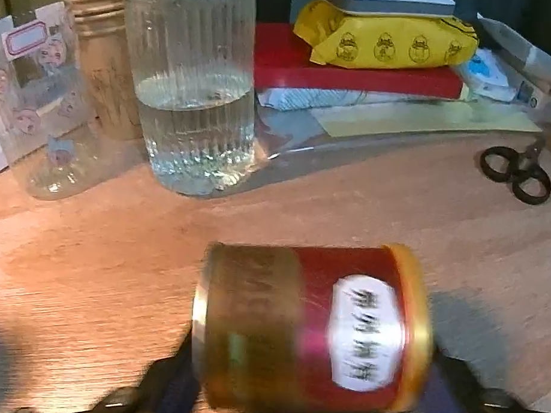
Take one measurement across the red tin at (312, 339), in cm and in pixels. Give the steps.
Real span ≈ 4.9 cm
Edge pixels: (312, 410), (313, 246)
Apparent span = √((313 - 312)² + (410 - 246)²) = 164 px
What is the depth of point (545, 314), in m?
0.159
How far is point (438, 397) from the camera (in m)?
0.085
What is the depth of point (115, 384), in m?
0.120
